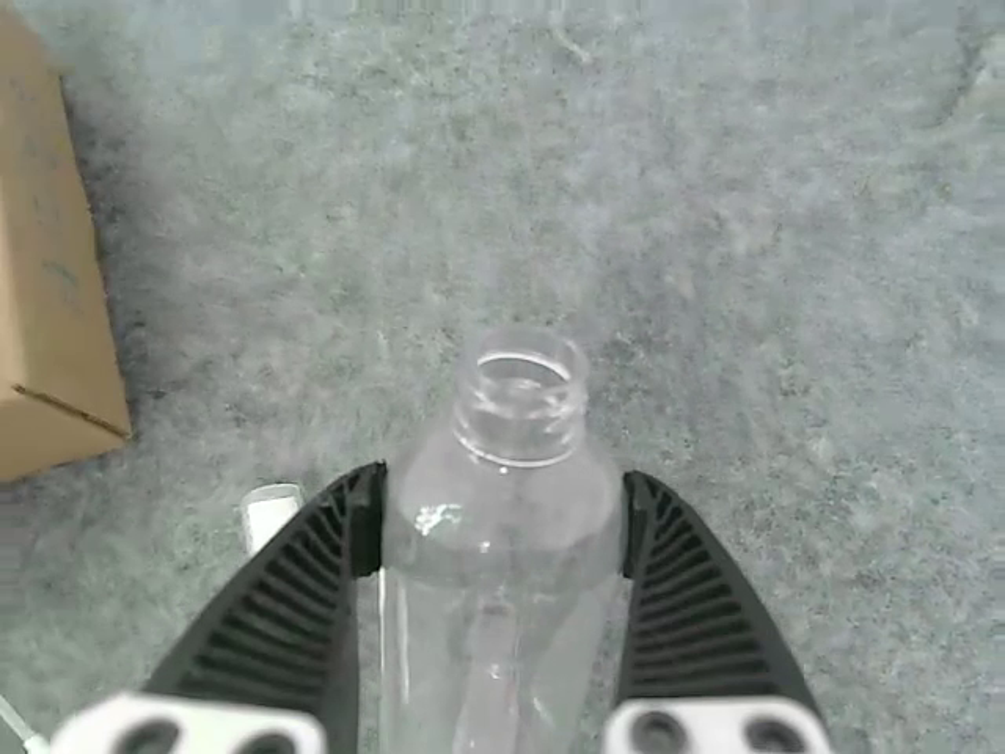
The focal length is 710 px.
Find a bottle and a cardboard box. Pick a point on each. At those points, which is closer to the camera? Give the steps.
Bottle: pixel (504, 517), depth ≈ 11.4 cm
Cardboard box: pixel (65, 412), depth ≈ 19.6 cm
Depths: 11.4 < 19.6
Closer to the camera: bottle
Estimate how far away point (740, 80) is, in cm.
28.7
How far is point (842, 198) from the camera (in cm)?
26.9
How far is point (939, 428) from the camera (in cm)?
23.9
